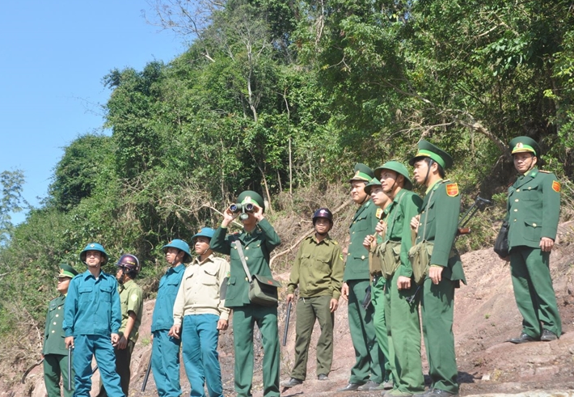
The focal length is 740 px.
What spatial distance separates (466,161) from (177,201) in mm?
8832

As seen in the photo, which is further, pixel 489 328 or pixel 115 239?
pixel 115 239

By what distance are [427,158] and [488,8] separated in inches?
310

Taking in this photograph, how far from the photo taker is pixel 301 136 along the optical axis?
22525 mm

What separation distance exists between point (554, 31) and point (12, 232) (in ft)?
70.1

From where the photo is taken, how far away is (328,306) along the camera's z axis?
8869 millimetres

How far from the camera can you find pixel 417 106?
50.3 feet

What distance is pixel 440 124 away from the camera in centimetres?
1502

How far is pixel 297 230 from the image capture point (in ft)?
64.8

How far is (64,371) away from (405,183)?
4.82m

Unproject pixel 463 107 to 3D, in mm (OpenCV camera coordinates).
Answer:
(3570, -1846, 14981)

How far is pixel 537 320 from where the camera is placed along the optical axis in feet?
24.6

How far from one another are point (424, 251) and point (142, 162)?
1779 cm

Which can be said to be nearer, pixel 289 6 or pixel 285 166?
pixel 285 166

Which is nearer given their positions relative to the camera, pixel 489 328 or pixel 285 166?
pixel 489 328

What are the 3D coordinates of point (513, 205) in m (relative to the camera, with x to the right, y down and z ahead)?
(2.33, 0.08, 7.62)

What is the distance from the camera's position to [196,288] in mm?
7927

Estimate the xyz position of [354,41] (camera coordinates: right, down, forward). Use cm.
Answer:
(142, -331, 1561)

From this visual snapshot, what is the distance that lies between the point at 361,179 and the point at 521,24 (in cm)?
634

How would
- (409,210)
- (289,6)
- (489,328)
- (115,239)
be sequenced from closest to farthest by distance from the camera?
(409,210)
(489,328)
(115,239)
(289,6)

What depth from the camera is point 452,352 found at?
5940 mm

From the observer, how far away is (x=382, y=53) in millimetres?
15569

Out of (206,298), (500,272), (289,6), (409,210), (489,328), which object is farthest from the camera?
(289,6)
